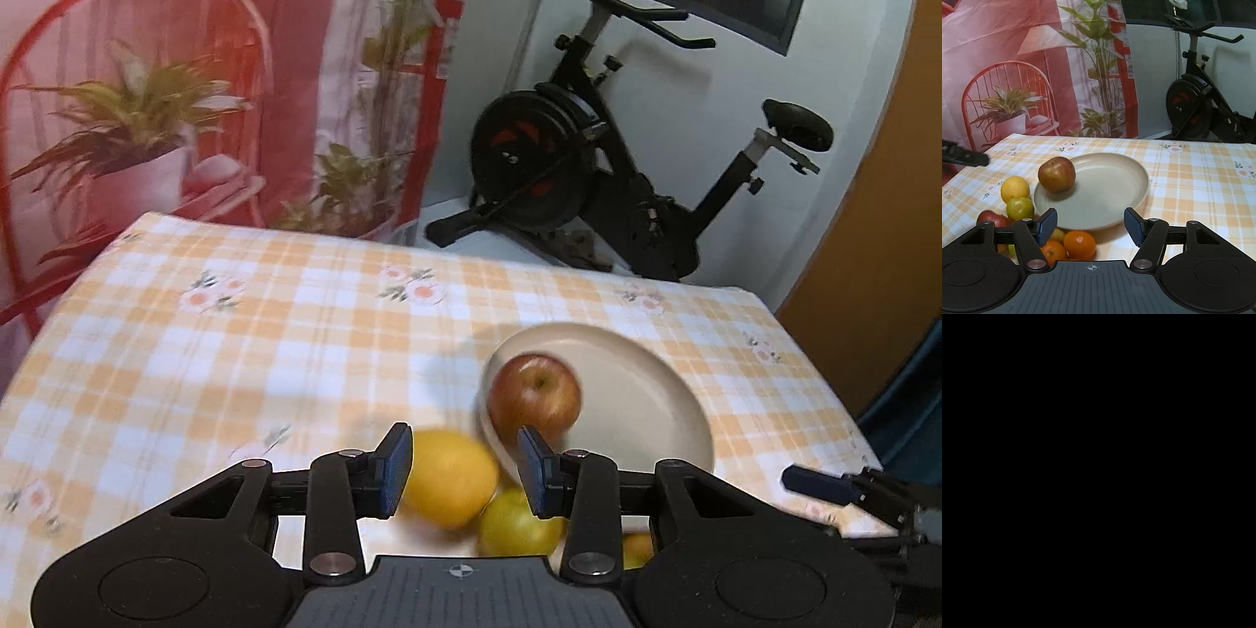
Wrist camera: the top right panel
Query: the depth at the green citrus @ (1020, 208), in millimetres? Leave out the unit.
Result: 246
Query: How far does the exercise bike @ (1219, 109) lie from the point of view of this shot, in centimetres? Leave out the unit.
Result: 77.4
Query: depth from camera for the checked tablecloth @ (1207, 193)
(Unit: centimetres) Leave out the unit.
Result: 26.2
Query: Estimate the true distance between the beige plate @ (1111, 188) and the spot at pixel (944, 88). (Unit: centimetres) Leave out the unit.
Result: 73.7
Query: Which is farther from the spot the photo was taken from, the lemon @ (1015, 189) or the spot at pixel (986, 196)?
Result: spot at pixel (986, 196)
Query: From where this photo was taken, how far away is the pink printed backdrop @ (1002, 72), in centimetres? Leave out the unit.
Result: 60.8
